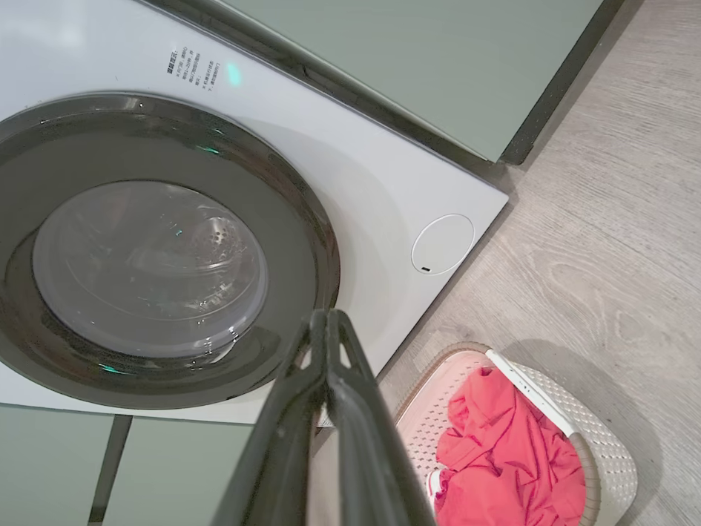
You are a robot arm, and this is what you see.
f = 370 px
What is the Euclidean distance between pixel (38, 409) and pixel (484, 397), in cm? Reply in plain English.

The vector from pixel (38, 409) to pixel (484, 397) has a length of 68.4 cm.

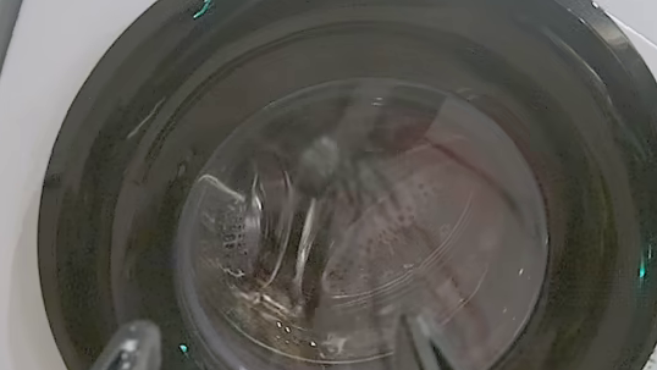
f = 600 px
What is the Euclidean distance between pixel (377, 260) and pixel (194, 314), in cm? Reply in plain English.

The vector from pixel (377, 260) to pixel (194, 314) has a length of 16.0 cm.

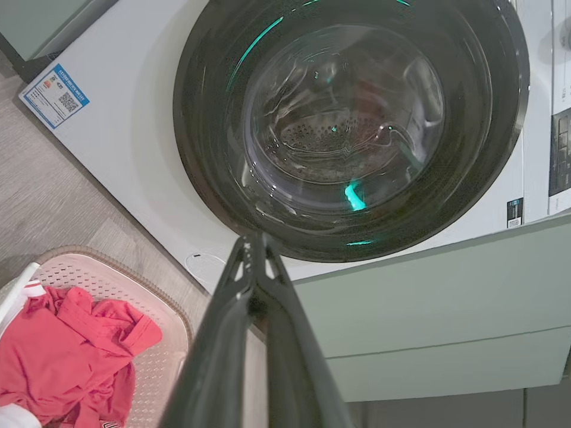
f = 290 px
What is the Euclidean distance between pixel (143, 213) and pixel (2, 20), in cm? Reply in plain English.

The vector from pixel (143, 213) to pixel (2, 20) has a length of 38.2 cm.

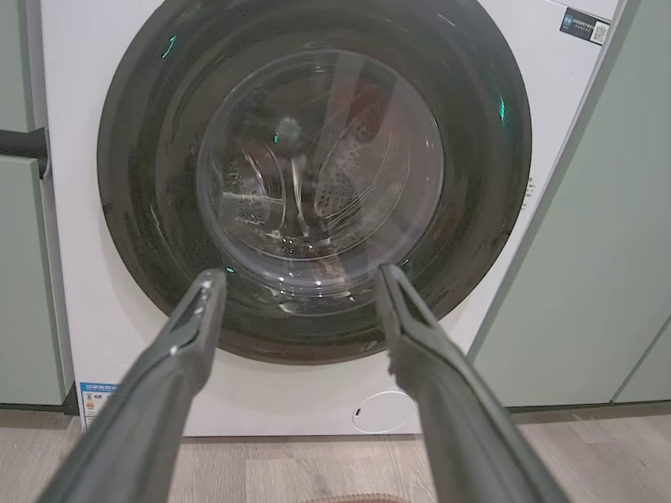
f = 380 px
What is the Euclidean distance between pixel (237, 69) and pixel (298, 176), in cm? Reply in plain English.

The vector from pixel (237, 69) to pixel (298, 176) has a length of 14.3 cm.

